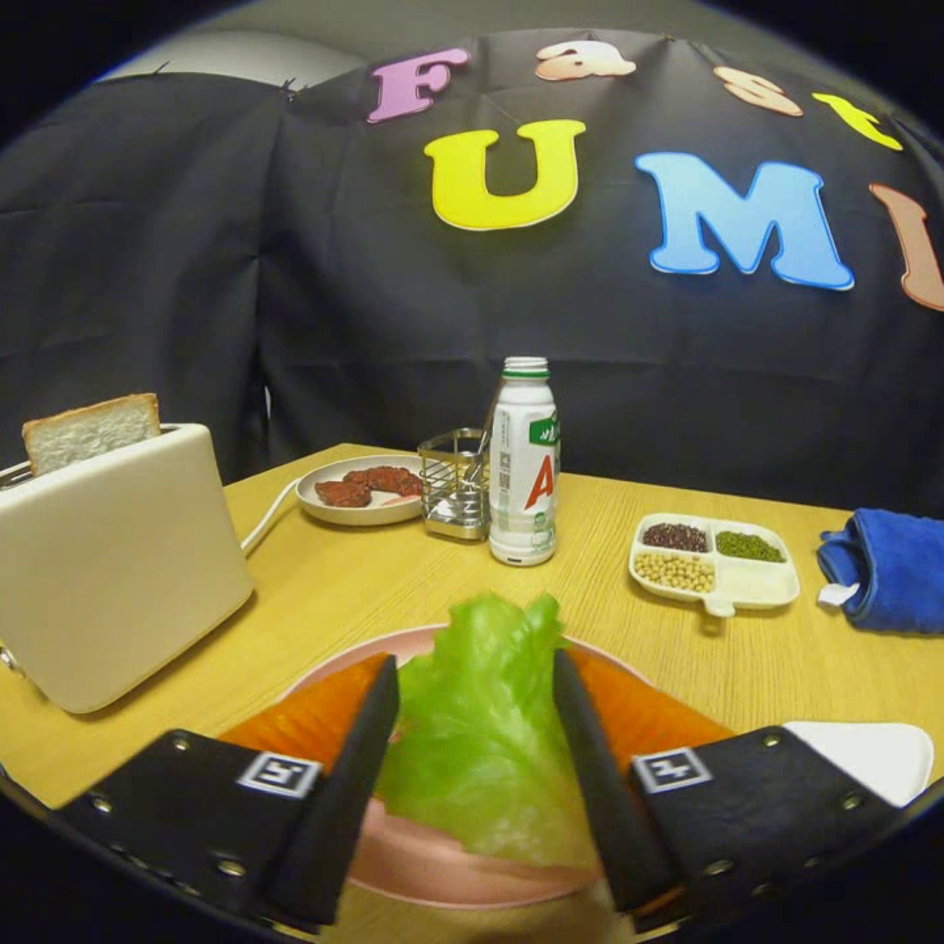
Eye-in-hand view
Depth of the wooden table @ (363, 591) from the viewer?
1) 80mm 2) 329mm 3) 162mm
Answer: 2
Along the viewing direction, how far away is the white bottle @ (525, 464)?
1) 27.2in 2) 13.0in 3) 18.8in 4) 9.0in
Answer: 2
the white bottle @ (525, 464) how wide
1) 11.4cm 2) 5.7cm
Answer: 2
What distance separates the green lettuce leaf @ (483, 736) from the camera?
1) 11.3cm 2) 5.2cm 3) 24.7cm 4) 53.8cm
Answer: 1
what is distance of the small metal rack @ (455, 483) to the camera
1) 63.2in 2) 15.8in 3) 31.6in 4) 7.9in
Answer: 2
